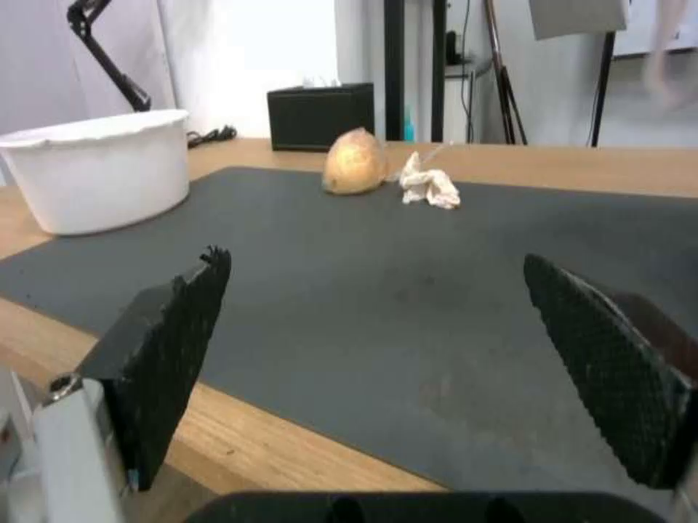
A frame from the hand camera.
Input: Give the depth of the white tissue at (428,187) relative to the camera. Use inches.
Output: Looks like 17.9 inches.
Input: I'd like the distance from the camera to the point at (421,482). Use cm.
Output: That's 16.7 centimetres.
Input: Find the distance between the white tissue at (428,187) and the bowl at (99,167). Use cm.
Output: Straight line: 39.9 centimetres.
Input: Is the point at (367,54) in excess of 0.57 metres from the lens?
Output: Yes
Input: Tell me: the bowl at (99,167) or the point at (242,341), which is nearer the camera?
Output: The point at (242,341) is nearer the lens.
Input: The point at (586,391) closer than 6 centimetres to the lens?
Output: No
